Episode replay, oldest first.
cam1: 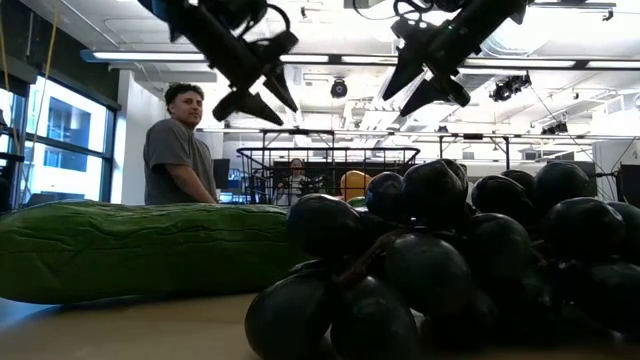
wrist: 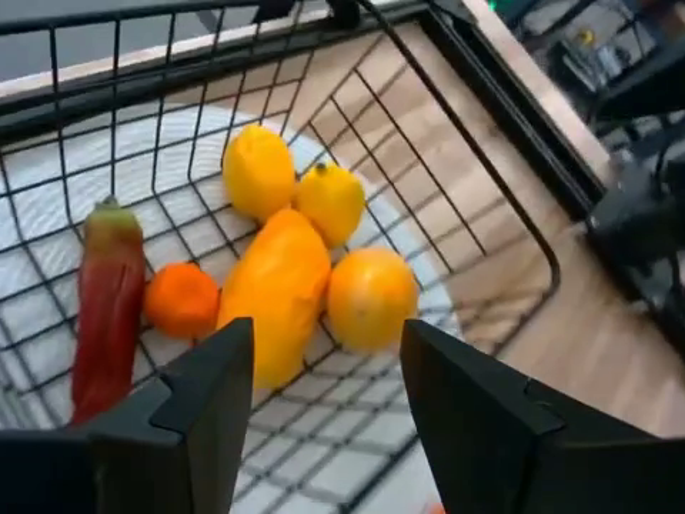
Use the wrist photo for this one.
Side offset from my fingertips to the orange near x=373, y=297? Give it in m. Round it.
right: 0.04 m
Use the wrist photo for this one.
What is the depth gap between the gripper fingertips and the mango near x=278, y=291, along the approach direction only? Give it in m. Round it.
0.14 m
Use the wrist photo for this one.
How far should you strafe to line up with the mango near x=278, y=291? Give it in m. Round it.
left: 0.02 m
